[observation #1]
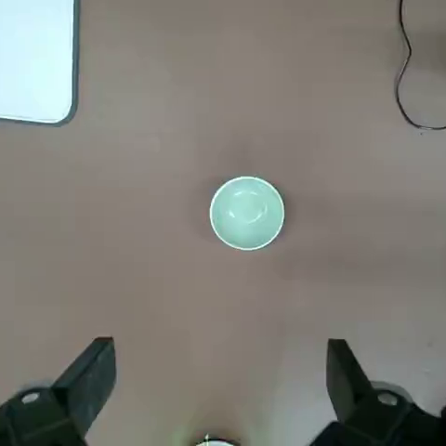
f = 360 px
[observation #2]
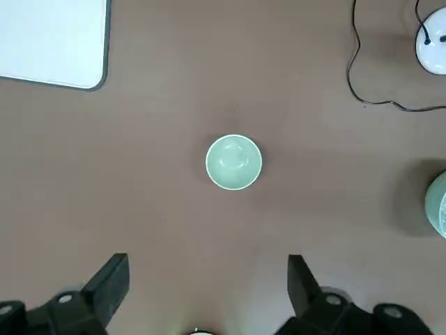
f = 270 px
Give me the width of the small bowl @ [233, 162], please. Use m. Around 0.13 m
